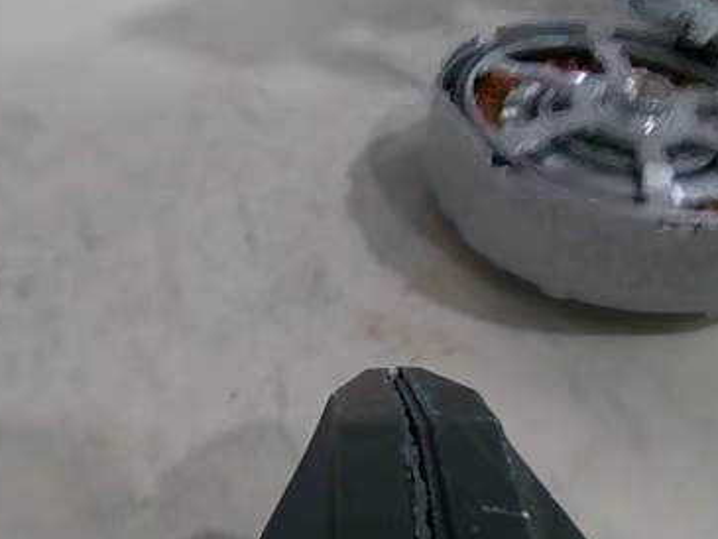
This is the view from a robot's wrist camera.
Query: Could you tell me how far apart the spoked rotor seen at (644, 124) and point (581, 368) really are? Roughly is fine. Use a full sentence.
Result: A string stretched from the spoked rotor seen at (644, 124) to point (581, 368) would measure 5 cm.
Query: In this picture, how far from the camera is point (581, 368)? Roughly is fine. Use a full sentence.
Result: From the lens, point (581, 368) is about 16 cm away.
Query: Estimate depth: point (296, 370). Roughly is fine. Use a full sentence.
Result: From the lens, point (296, 370) is about 15 cm away.
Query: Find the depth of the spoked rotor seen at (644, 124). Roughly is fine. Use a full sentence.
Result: By my estimate, the spoked rotor seen at (644, 124) is 17 cm from the camera.
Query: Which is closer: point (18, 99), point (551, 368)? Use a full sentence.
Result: In the comparison between point (18, 99) and point (551, 368), the closer to the camera is point (551, 368).
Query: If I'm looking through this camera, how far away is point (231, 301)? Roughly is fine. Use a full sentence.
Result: Point (231, 301) is at a depth of 16 cm.
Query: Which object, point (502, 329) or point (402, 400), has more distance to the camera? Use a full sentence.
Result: Of point (502, 329) and point (402, 400), the camera is farther from point (502, 329).
